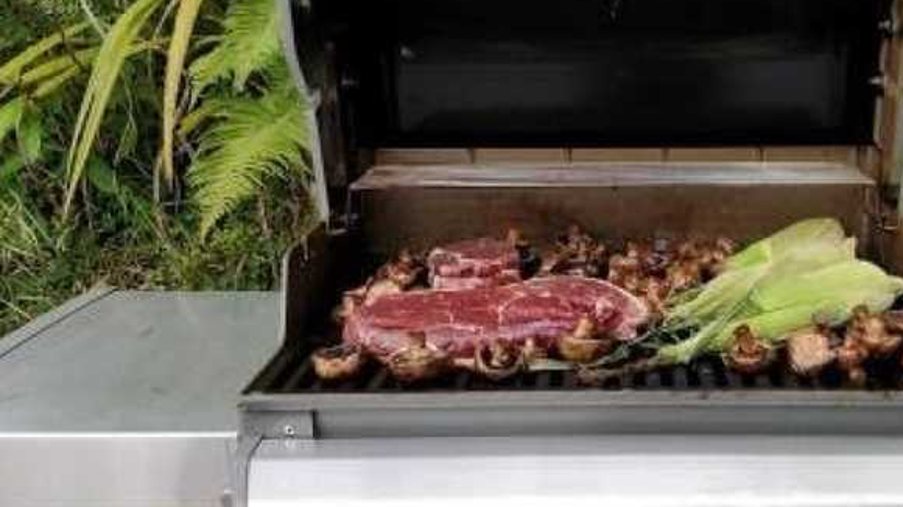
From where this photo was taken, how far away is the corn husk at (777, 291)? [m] Roughly 1.351 m
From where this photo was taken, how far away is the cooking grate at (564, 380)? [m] Roughly 1.260 m
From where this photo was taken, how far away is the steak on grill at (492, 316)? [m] Roughly 1.313 m
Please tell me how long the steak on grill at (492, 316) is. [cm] Roughly 26.6 cm
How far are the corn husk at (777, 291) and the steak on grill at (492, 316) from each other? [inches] Roughly 10.1 in
